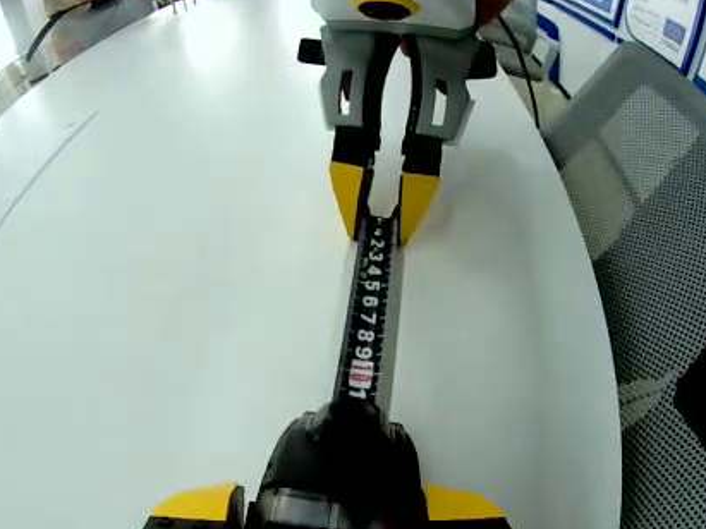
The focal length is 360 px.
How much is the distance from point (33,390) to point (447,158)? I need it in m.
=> 0.367
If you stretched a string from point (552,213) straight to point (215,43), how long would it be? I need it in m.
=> 0.625
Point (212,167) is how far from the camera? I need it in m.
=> 0.293
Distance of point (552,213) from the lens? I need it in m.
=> 0.264
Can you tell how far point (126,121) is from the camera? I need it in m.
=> 0.376
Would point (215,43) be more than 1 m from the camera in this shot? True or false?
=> false
